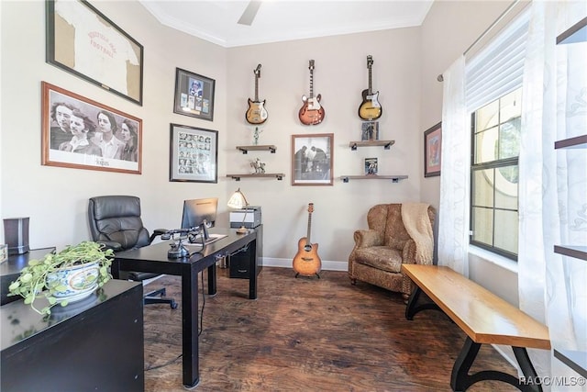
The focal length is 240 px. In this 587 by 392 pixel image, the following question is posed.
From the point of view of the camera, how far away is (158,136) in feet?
9.69

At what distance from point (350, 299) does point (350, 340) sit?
26.6 inches

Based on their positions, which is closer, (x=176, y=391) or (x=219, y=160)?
(x=176, y=391)

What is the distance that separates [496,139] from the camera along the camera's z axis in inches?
74.2

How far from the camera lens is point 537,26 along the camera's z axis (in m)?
1.24

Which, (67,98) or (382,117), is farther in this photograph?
(382,117)

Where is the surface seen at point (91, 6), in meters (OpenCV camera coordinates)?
(-1.82, -1.70, 2.15)

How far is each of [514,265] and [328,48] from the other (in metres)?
3.22

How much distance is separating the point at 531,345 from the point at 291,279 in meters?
2.20

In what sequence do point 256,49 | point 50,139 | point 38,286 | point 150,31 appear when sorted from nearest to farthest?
point 38,286, point 50,139, point 150,31, point 256,49

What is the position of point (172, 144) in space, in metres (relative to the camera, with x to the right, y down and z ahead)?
(-1.56, -0.67, 3.10)

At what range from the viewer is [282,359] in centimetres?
155

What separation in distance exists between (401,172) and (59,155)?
140 inches

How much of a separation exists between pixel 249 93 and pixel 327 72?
3.85ft

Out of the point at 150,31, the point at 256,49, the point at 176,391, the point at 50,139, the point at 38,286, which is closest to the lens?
the point at 38,286

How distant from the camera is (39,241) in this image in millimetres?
1830

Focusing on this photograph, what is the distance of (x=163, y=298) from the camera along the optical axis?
2.19 meters

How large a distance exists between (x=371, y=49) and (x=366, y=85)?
0.49 meters

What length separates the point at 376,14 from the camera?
3.00m

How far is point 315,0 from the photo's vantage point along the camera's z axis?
275 centimetres

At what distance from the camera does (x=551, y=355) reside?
1.10m

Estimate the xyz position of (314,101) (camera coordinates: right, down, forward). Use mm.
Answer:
(284, -1299, 3283)
